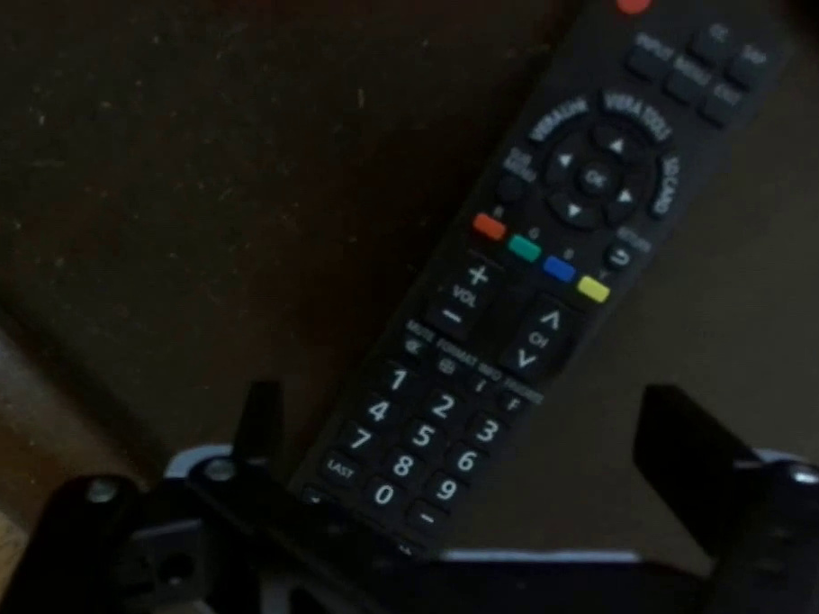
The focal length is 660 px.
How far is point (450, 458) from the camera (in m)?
0.18
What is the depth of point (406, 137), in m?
0.19
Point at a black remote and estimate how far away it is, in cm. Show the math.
Position in the image: (666, 66)
Opposite edges: (463, 208), (612, 307)
Apparent size = √((612 - 463)² + (307 - 208)²) = 179 px
Physical size ≈ 4.7 cm
Depth = focal length × physical size / apparent size = 660 × 4.7 / 179 = 17.3 cm
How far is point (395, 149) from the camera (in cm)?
19.2
